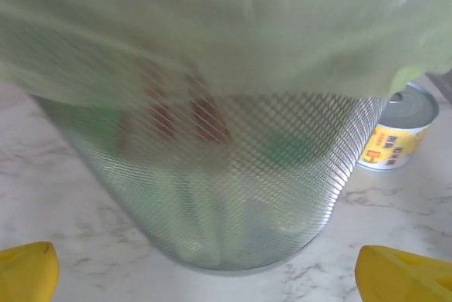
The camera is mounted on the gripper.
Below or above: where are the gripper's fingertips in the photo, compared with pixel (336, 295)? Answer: above
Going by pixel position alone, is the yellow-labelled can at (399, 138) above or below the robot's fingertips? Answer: above
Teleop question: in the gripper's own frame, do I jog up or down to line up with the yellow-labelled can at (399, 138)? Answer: down
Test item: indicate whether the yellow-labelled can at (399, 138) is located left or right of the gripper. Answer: right
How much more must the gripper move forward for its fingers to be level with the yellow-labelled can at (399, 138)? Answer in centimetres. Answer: 18.3 centimeters
